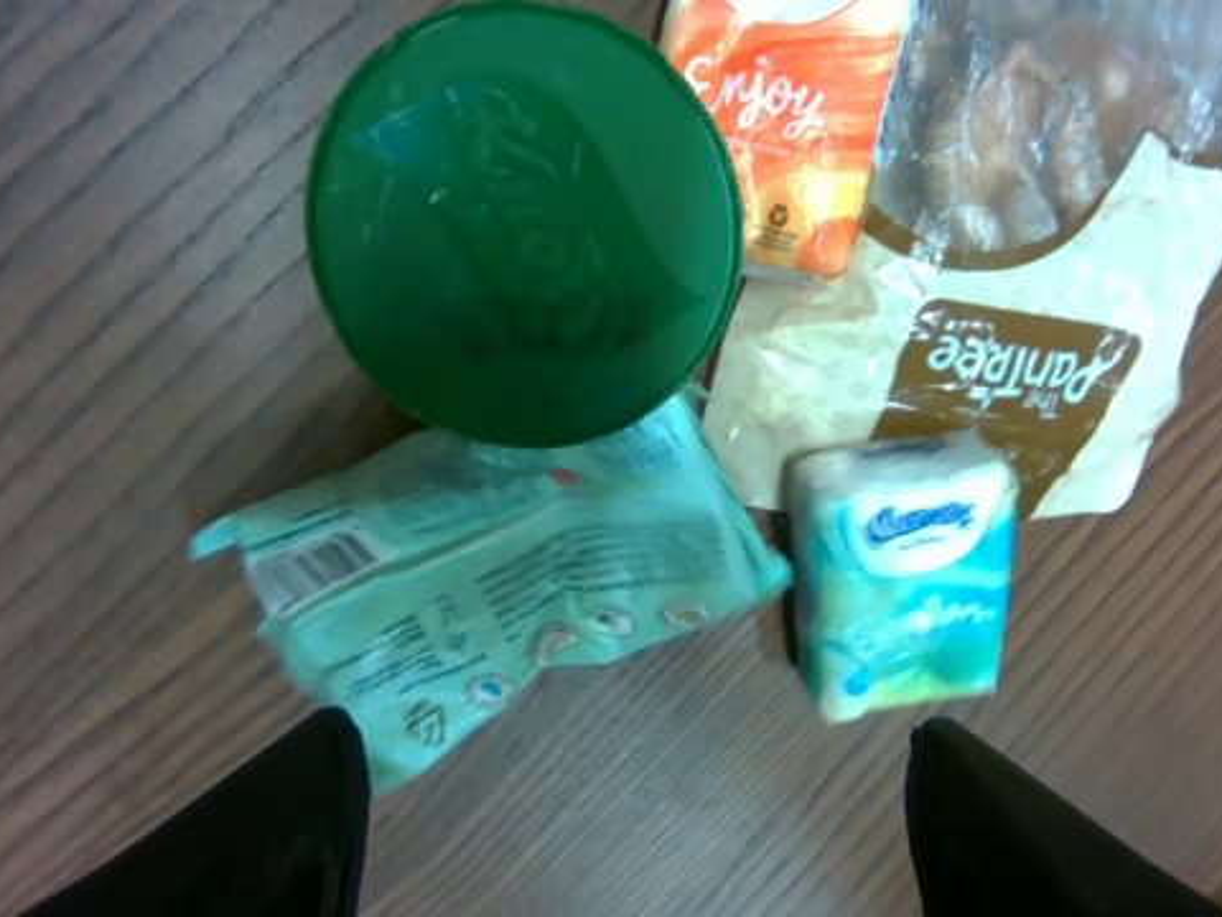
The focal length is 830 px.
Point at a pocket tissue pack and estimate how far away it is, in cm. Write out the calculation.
Position in the image: (899, 505)
Edges: (796, 585), (1010, 568)
Apparent size = √((1010 − 796)² + (585 − 568)²) = 215 px
Actual size ≈ 5.5 cm
Distance from the camera = focal length × actual size ÷ apparent size = 830 × 5.5 ÷ 215 = 21.2 cm
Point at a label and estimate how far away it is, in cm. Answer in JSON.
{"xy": [1011, 373], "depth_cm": 21.6}
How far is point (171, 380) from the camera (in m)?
0.185
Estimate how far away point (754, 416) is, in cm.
21.3
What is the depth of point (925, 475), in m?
0.204
